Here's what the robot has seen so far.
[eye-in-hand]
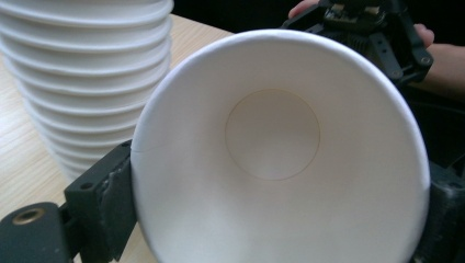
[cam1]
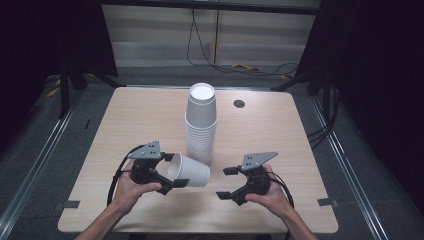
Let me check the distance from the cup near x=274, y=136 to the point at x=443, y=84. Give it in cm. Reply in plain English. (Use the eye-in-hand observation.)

The direct distance between the cup near x=274, y=136 and the point at x=443, y=84 works out to 31.6 centimeters.

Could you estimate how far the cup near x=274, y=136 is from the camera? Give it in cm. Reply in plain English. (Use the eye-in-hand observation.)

The camera is separated from the cup near x=274, y=136 by 12.3 centimeters.

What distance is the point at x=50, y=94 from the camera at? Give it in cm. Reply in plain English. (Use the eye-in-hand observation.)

The z-distance from the camera to the point at x=50, y=94 is 12.5 centimeters.

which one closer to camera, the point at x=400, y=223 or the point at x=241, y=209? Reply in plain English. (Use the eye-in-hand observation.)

Of the point at x=400, y=223 and the point at x=241, y=209, nearest the camera position is the point at x=400, y=223.

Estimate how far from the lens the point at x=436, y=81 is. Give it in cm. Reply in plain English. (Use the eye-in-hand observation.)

The distance from the camera to the point at x=436, y=81 comes out to 30.6 centimeters.

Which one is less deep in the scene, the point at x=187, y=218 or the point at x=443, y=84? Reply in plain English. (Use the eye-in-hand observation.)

Between the point at x=443, y=84 and the point at x=187, y=218, the nearer to the camera turns out to be the point at x=187, y=218.

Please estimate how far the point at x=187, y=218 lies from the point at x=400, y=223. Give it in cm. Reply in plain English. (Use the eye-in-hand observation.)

In the real scene, the point at x=187, y=218 and the point at x=400, y=223 are separated by 7.0 centimeters, point to point.

